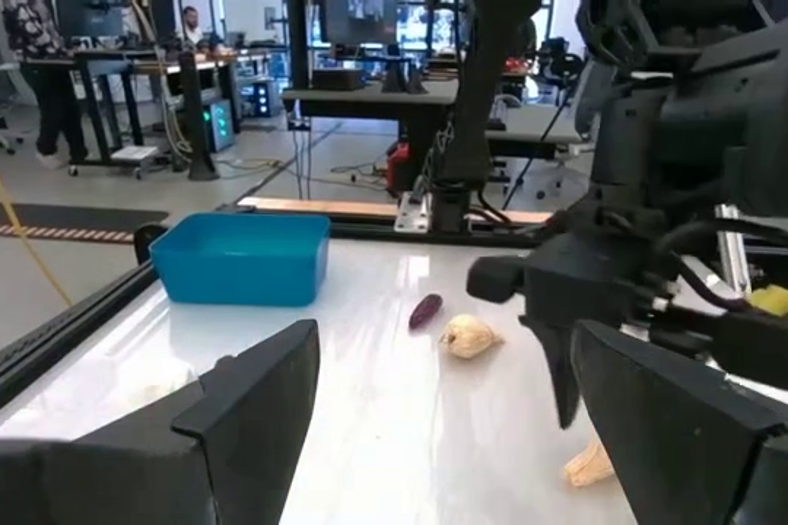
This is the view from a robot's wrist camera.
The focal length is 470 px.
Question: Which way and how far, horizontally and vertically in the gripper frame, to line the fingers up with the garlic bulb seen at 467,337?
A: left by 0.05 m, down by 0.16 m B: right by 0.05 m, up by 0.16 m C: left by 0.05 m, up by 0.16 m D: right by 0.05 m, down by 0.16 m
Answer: D

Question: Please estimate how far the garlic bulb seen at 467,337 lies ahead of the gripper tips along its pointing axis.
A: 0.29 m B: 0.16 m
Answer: A

